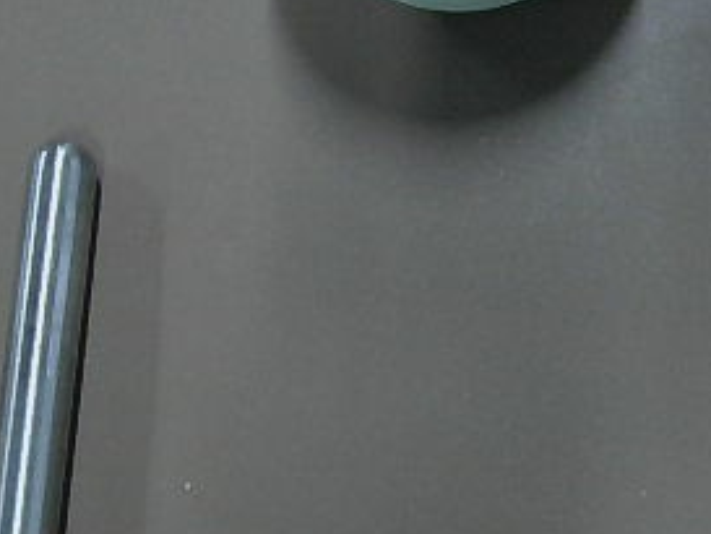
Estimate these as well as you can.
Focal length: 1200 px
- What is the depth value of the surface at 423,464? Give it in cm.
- about 41.1 cm
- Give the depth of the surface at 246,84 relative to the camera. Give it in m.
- about 0.453 m
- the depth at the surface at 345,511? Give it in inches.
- about 16.2 in
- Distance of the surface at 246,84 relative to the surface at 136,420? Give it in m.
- about 0.130 m
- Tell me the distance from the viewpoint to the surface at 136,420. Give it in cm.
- about 43.2 cm
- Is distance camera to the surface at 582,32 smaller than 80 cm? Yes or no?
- yes
